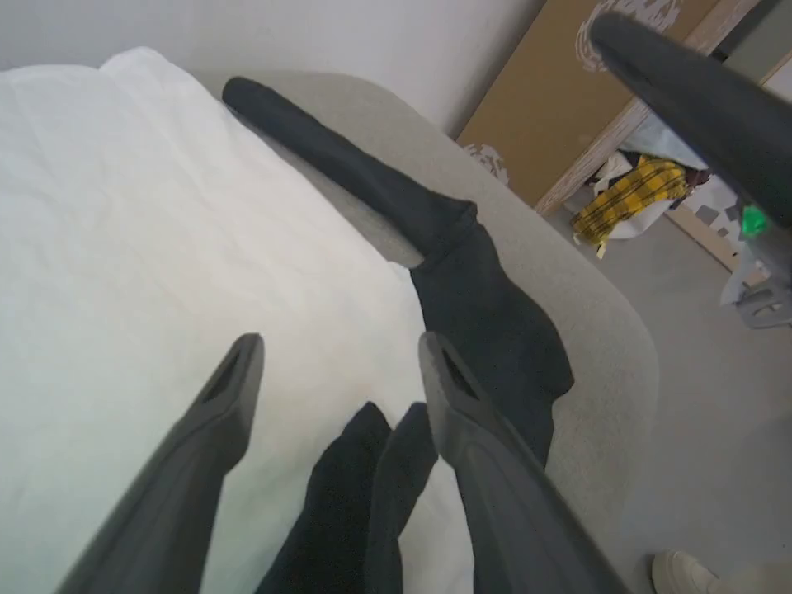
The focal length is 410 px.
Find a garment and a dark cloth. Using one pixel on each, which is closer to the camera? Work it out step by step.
Garment: pixel (652, 184), depth: about 106.2 cm
Dark cloth: pixel (480, 310), depth: about 26.6 cm
Depths: 26.6 < 106.2
Closer: dark cloth
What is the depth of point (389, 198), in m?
0.305
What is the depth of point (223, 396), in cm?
8.0
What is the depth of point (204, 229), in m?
0.225
